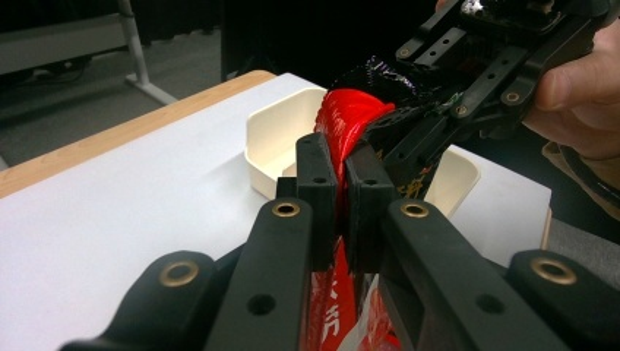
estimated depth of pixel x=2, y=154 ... 130.6 cm
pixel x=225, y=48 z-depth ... 147.3 cm
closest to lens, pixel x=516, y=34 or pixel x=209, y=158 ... Pixel x=516, y=34
